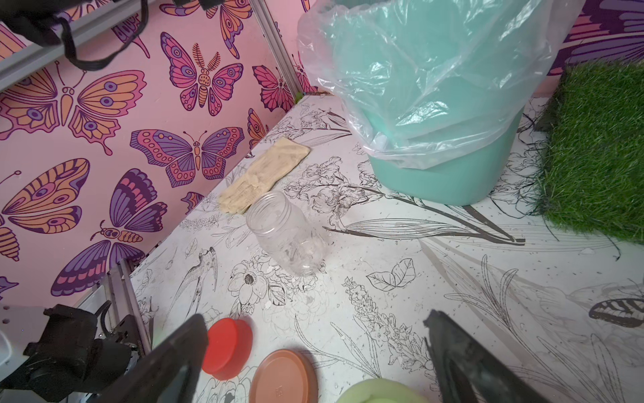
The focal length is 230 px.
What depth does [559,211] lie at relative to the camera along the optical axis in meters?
0.26

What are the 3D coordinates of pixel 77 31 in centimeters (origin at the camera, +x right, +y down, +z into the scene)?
(-46.5, -30.1, 43.8)

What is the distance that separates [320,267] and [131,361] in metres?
0.35

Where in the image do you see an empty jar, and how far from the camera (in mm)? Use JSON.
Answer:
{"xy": [285, 237], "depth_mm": 294}

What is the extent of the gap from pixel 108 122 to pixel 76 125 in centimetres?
5.4

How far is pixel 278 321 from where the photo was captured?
0.34m

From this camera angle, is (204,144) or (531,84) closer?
(531,84)

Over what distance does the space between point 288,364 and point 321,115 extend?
56.5 centimetres

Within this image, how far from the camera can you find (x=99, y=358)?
339 millimetres

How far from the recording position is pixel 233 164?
75.8 centimetres

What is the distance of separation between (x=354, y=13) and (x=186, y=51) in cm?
57.8

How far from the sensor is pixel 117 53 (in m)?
0.49

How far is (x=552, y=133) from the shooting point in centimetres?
31.7

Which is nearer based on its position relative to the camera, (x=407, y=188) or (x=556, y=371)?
(x=556, y=371)

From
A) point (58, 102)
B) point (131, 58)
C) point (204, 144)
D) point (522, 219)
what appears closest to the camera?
point (522, 219)

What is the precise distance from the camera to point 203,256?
1.604 feet

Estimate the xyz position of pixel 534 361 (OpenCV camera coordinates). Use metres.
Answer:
(0.205, 0.144, 0.213)

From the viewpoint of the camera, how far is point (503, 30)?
0.519ft
